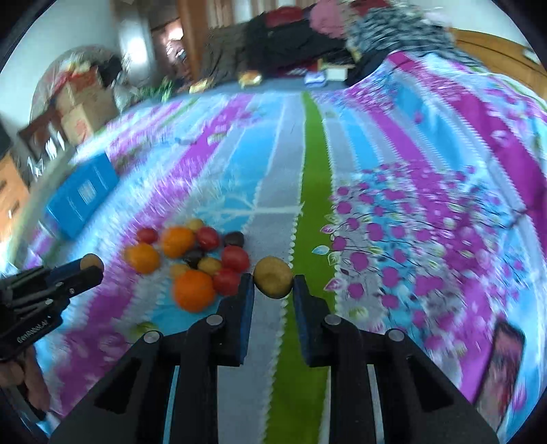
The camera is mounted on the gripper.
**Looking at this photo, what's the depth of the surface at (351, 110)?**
0.502 m

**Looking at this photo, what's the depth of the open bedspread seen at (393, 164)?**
0.313 m

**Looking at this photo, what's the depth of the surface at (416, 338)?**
0.135 m

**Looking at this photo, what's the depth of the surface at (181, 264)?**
0.208 m

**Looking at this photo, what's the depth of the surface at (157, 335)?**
0.062 m

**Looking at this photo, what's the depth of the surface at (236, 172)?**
0.328 m

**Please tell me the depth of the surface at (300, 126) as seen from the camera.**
0.428 m

